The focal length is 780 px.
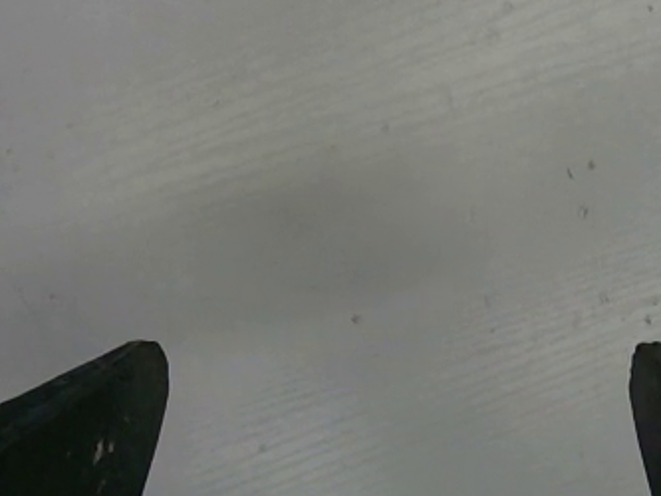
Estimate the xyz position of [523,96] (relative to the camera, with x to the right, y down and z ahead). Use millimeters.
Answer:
(63, -50, 251)

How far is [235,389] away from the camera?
26.7 cm

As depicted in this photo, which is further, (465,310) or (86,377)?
(465,310)

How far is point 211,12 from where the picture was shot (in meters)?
0.25

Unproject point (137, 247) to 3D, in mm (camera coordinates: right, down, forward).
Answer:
(-62, 0, 263)

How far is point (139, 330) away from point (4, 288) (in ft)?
0.15

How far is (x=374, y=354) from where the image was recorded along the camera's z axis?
0.864 ft

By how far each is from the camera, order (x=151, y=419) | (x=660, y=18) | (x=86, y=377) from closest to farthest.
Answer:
(x=86, y=377)
(x=151, y=419)
(x=660, y=18)

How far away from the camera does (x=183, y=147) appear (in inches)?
10.18

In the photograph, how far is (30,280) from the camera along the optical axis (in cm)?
26.6

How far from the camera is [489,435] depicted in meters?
0.27

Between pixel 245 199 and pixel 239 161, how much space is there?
1.2cm

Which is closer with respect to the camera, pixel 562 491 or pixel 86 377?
pixel 86 377

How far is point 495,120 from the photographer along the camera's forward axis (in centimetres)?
25.2

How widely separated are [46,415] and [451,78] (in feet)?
0.59

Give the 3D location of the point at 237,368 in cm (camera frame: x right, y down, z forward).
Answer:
(-3.1, 4.1, 26.6)

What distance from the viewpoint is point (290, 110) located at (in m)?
0.26

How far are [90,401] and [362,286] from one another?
0.15 m

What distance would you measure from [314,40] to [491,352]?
118 mm

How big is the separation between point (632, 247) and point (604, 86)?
5.5 centimetres

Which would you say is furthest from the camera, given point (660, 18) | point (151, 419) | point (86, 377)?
point (660, 18)

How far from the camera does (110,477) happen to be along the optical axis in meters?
0.13

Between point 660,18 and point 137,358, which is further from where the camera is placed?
point 660,18
